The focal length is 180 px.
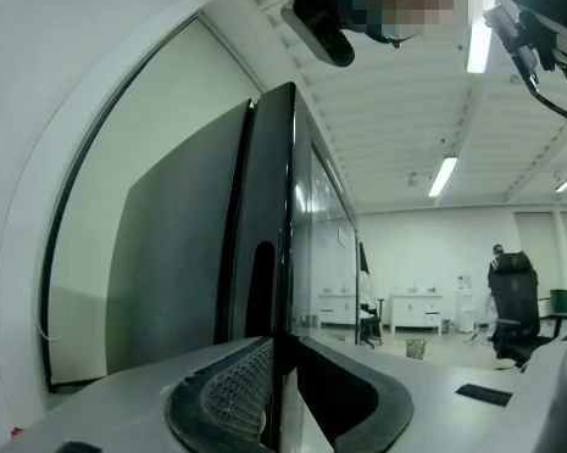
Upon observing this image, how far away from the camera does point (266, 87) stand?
1.696 metres

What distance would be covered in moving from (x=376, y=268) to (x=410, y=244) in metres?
1.028

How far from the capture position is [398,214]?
424.9 cm

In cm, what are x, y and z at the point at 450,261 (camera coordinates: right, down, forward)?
(388.3, 70.3, 337.3)

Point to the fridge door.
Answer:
[271, 168]

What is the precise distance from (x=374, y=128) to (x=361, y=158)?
71.3 centimetres

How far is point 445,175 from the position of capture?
250.4 cm

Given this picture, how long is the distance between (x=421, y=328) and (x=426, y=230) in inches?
90.43

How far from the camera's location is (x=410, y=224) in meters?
4.044

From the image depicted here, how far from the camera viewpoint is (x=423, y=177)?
3163 millimetres

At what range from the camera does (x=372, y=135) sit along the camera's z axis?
253.7 centimetres

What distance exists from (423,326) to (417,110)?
4187 mm

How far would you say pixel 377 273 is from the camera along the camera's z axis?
13.020 ft

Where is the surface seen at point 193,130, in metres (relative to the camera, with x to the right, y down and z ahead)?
(-0.506, -0.556, 0.941)

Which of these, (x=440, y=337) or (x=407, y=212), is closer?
(x=440, y=337)

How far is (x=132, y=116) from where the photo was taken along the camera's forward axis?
625 mm

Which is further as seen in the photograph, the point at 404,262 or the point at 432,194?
the point at 404,262

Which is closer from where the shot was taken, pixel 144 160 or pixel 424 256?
pixel 144 160
